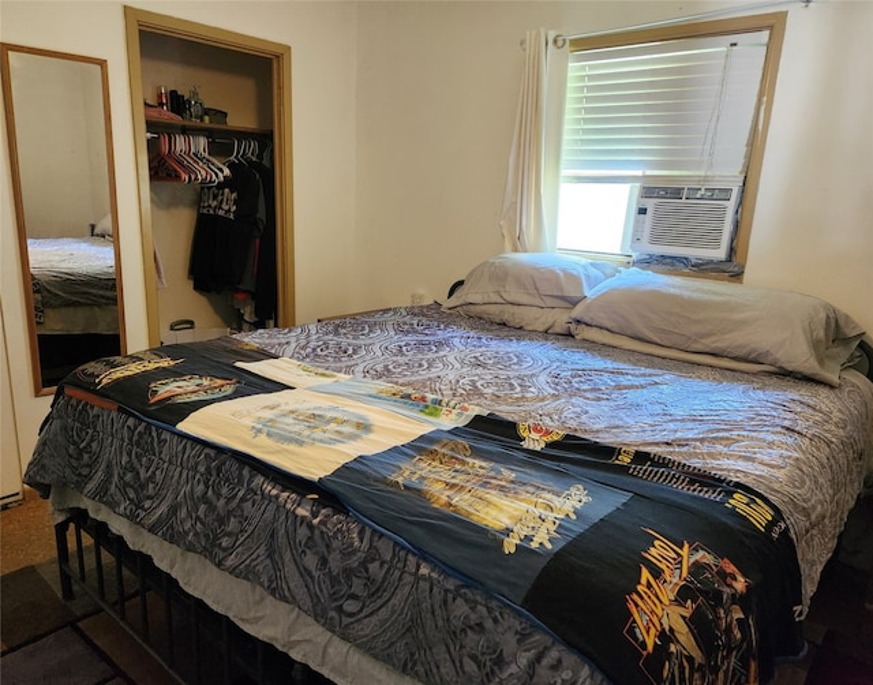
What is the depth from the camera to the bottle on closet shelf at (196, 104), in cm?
349.6
